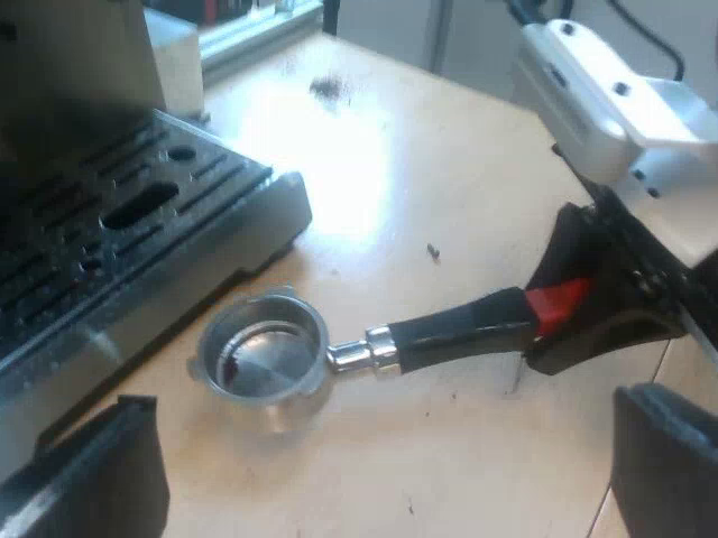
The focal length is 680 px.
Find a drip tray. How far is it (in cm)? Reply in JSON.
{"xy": [126, 235], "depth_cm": 39.2}
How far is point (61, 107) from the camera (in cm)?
42.2
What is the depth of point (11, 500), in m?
0.08
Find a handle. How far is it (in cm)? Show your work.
Pixel: (497, 324)
Opposite edges: (396, 353), (534, 313)
Span in pixels = √((534 - 396)² + (353 - 313)²) = 144 px
True span ≈ 7.0 cm
Depth = focal length · true span / span in pixels = 680 · 7.0 / 144 = 33.1 cm
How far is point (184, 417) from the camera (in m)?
0.37
